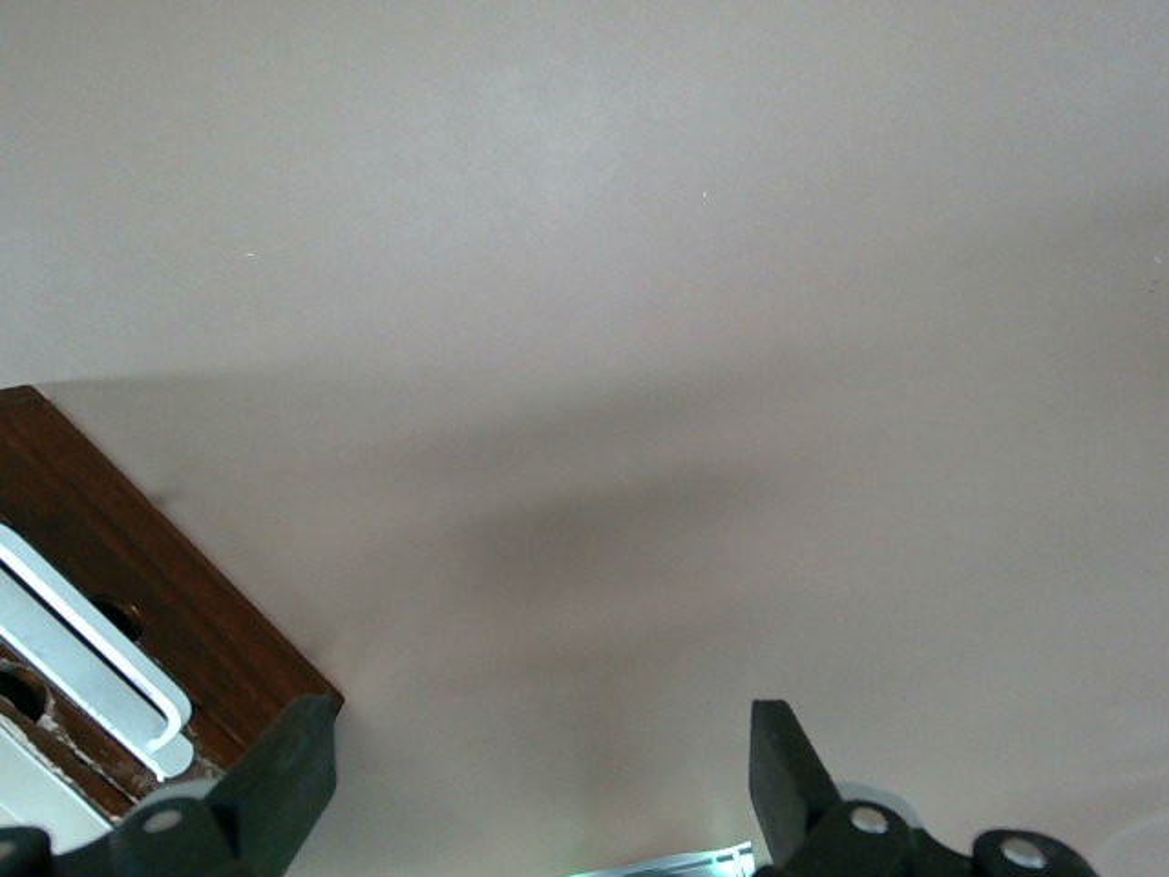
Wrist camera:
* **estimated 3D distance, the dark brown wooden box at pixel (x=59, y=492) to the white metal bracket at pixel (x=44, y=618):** 0.113 m
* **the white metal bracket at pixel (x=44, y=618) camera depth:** 0.414 m
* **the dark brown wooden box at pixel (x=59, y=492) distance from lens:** 0.489 m
